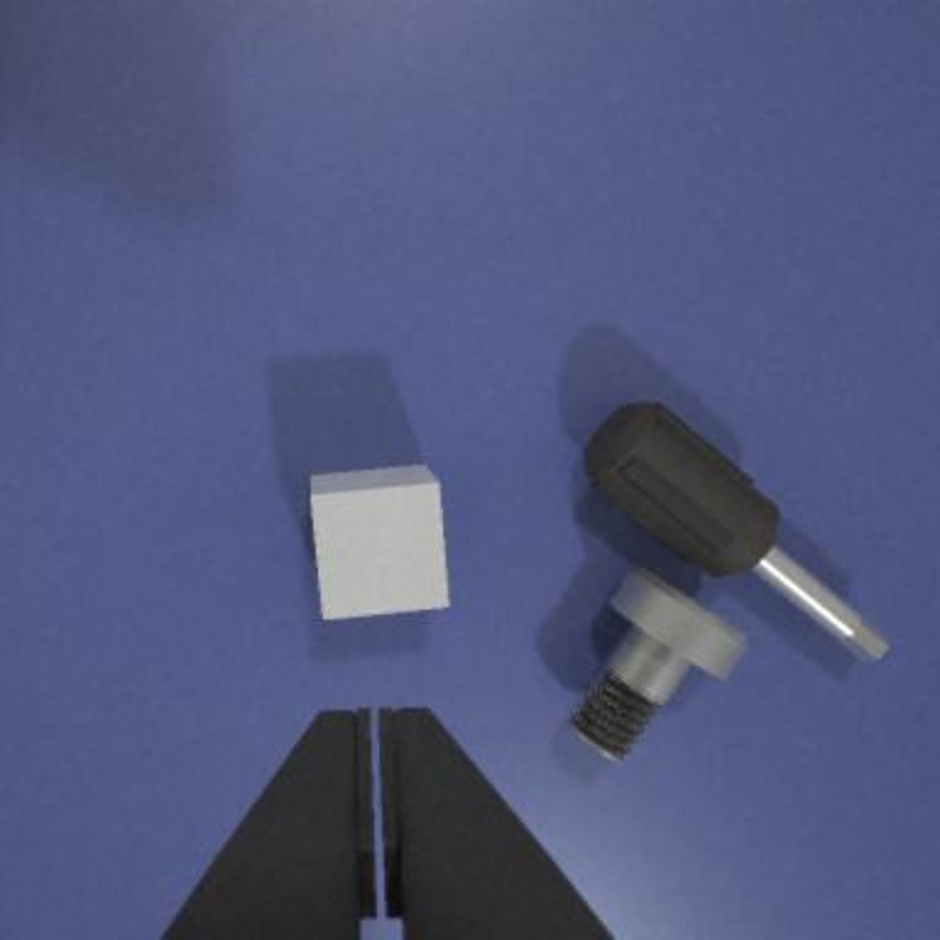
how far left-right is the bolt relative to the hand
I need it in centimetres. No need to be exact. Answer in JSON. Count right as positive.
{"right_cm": 6}

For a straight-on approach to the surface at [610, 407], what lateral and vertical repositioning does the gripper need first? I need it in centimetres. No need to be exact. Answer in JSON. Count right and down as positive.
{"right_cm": 6, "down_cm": -1}

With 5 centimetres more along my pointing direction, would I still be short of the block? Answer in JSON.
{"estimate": true}

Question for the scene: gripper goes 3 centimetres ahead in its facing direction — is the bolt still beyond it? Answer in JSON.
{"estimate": true}

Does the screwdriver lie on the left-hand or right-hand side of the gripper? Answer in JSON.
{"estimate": "right"}

